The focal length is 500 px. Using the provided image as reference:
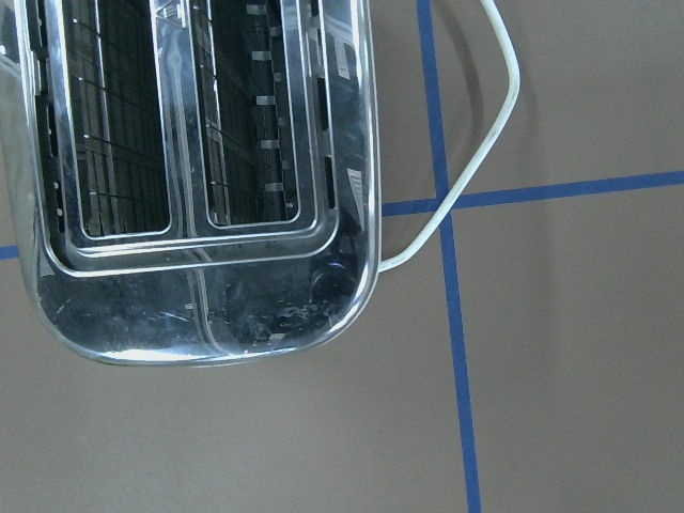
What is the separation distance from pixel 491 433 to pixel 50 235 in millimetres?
325

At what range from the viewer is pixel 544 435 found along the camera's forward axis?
377 millimetres

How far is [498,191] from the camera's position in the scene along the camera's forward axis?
0.371 meters

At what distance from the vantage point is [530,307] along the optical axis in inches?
14.70

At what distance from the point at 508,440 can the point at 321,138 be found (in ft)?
0.964

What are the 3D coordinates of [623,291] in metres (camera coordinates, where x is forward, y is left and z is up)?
(0.369, -0.210, -0.024)

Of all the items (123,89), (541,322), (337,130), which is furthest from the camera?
(541,322)

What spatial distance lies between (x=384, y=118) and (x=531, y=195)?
4.89 inches

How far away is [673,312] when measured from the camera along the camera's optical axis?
0.368 m

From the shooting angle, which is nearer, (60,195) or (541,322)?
(60,195)

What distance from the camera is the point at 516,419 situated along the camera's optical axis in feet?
1.238

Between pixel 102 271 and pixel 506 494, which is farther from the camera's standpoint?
pixel 506 494

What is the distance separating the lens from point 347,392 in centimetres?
38.3

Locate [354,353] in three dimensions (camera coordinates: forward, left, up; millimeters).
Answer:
(382, -9, -73)

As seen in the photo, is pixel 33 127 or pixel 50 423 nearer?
pixel 33 127

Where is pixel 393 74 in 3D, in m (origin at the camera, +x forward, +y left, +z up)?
(0.372, -0.039, 0.138)

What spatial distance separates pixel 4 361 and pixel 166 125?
0.310m

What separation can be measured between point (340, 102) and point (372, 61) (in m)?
0.022

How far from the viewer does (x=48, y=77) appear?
0.661 ft

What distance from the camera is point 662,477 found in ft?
1.225

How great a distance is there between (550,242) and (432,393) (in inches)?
5.72

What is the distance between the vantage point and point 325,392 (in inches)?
15.12

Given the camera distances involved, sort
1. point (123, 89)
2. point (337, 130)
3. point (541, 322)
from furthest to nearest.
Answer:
point (541, 322)
point (123, 89)
point (337, 130)
